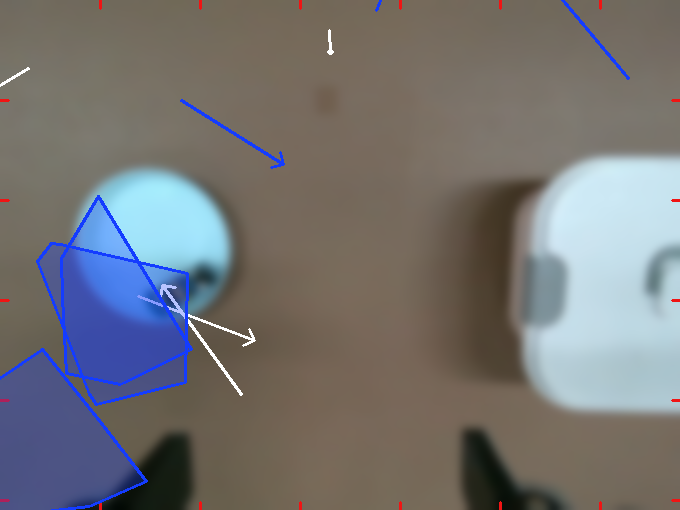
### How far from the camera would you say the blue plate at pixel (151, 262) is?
57.8 centimeters or so.

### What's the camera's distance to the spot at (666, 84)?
Roughly 51.9 centimeters.

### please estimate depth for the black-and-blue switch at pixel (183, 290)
About 54.1 centimeters.

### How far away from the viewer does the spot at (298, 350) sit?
It's 58.8 centimeters away.

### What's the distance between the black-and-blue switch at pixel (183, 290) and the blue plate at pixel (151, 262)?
My estimate is 7.1 centimeters.

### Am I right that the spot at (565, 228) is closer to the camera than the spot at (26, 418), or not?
Yes

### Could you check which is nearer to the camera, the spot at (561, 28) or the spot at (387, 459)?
The spot at (561, 28) is nearer.

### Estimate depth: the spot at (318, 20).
Roughly 52.9 centimeters from the viewpoint.

